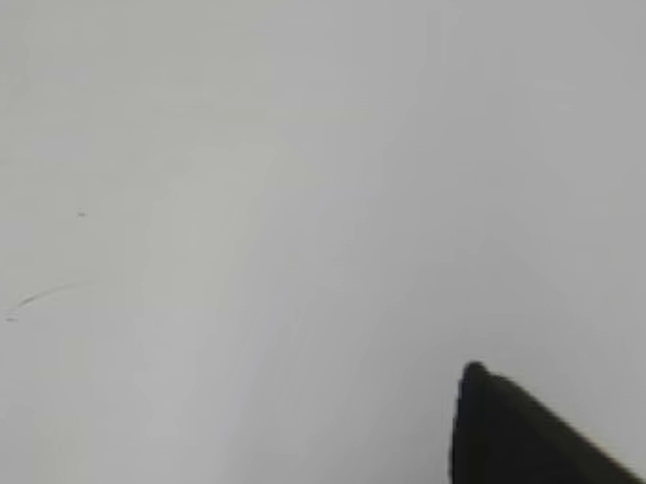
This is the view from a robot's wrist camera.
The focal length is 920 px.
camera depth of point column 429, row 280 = 15.0 in
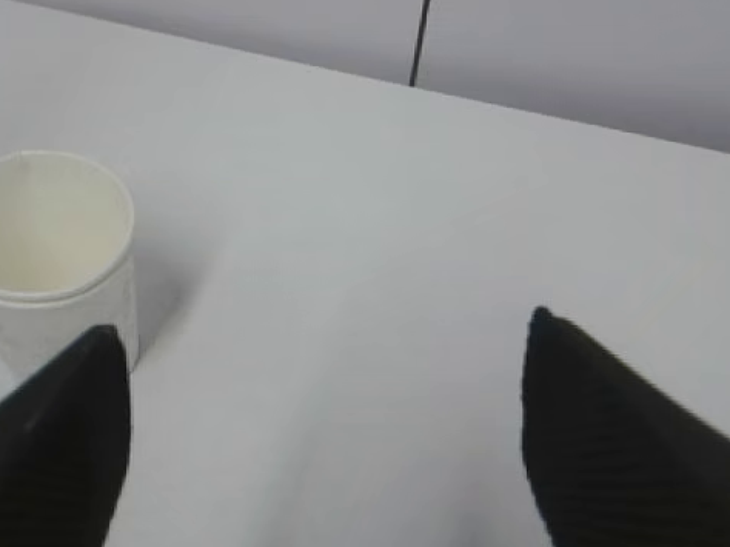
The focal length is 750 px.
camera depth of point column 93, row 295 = 10.3 in
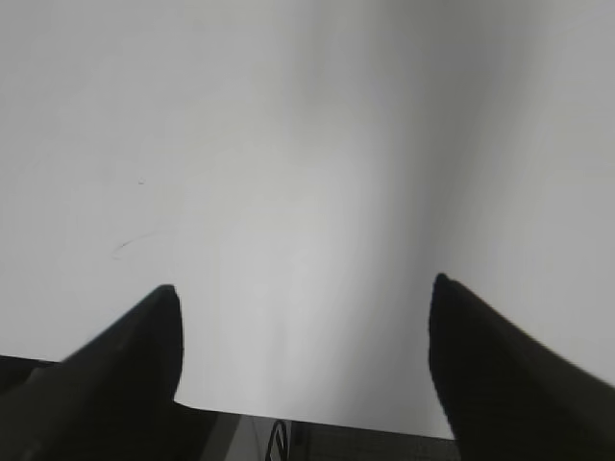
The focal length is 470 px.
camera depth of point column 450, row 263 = 12.3 in
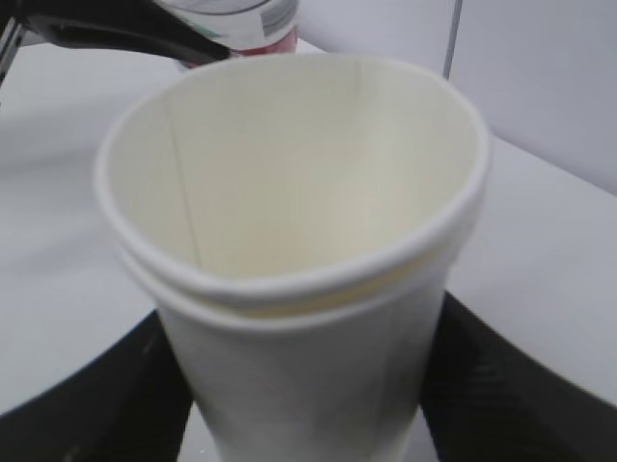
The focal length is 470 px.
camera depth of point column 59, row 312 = 9.3 in
